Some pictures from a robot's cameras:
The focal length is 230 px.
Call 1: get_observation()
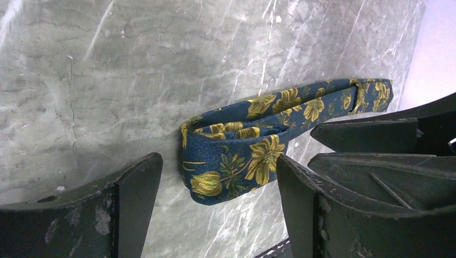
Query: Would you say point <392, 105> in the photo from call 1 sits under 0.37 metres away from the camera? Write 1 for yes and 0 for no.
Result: 0
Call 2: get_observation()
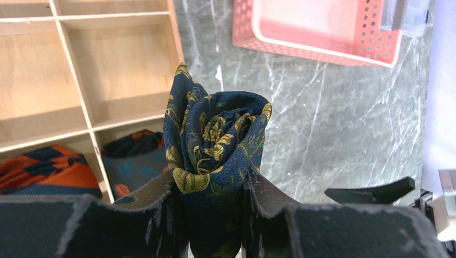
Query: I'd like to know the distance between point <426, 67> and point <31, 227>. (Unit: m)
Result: 0.799 metres
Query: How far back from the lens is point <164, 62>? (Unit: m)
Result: 0.303 metres
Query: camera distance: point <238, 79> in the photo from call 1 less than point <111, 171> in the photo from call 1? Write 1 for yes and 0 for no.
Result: 0
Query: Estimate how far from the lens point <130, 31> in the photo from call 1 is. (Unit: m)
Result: 0.129 metres
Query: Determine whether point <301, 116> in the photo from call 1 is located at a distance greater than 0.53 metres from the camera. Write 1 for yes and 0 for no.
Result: 0
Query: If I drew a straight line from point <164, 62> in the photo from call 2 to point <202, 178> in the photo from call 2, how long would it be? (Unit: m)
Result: 0.245 metres
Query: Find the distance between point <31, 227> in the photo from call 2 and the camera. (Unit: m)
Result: 0.032 metres
